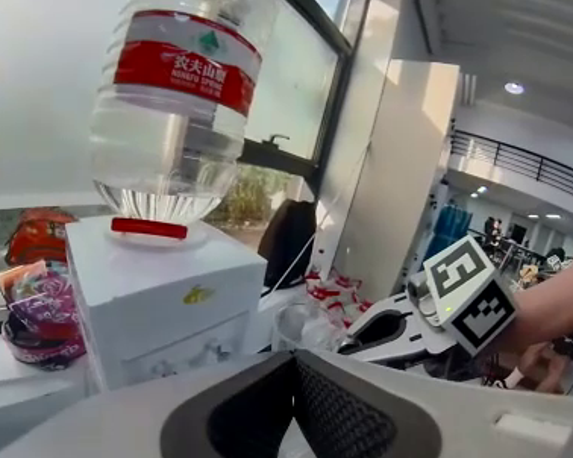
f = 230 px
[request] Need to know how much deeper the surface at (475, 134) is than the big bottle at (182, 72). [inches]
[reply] 198.8
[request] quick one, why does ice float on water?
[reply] Ice is less dense than liquid water because its molecules spread out into an open crystal structure when it freezes.
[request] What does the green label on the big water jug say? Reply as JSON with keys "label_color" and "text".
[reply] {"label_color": "red, not green", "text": "农夫山泉 NONGFU SPRING"}
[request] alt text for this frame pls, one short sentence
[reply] A gripper's view of a white water dispenser by a window, with a second gripper holding a clear cup.
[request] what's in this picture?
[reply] A large upside-down water jug sits on a white dispenser near a window, with dark gripper jaws in the foreground, a marker-tagged gripper at a clear cup on the right, and people in a big indoor space behind.
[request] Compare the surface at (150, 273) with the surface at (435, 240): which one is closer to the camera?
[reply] surface at (150, 273)
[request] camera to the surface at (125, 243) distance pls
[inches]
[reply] 12.2
